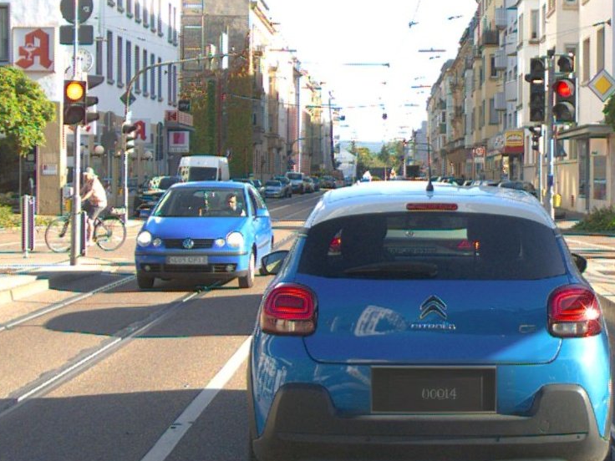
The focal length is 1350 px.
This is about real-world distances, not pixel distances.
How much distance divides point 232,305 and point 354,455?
10.8 m

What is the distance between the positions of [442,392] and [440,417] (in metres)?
0.11

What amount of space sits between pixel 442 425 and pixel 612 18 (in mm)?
44713

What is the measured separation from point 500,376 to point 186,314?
1013 cm

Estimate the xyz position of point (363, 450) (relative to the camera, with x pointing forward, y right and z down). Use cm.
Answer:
(580, 24, 90)

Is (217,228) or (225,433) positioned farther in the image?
(217,228)

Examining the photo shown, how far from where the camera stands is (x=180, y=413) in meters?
8.88

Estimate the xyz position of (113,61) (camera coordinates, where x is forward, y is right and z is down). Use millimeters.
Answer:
(58815, -8311, -6938)

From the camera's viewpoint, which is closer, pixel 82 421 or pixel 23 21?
pixel 82 421

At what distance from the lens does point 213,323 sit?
47.5 ft

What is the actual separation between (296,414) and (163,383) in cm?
440

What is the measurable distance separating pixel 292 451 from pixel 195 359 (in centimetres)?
573

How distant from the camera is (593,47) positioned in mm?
52904

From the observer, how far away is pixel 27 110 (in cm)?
4143

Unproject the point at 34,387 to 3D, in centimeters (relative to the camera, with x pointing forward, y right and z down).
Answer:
(1018, -199, 110)

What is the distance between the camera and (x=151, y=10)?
223 feet

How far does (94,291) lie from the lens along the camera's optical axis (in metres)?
19.1

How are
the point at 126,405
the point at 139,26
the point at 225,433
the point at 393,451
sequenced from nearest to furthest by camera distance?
the point at 393,451, the point at 225,433, the point at 126,405, the point at 139,26

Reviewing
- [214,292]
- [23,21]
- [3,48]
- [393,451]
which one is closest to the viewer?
[393,451]

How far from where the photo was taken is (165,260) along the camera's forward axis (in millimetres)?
18867

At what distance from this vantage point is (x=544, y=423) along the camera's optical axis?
575cm

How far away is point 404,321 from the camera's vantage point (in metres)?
5.88

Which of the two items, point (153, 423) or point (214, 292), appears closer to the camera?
point (153, 423)
